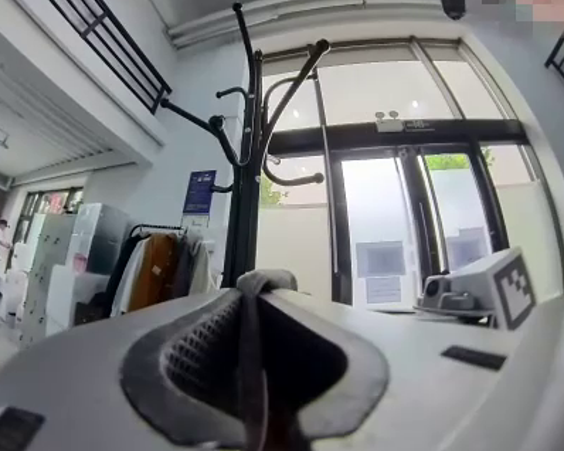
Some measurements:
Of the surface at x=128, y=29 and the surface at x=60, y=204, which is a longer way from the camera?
The surface at x=60, y=204.
